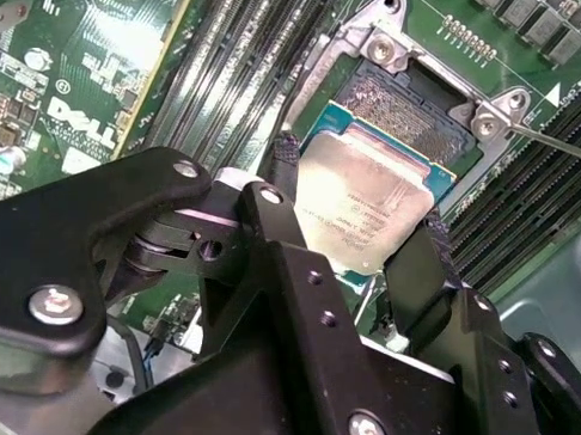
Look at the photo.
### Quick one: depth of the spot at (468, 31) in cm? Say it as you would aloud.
fifteen centimetres

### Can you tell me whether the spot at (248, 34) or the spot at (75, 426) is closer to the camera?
the spot at (75, 426)

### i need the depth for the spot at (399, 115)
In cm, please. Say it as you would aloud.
seventeen centimetres

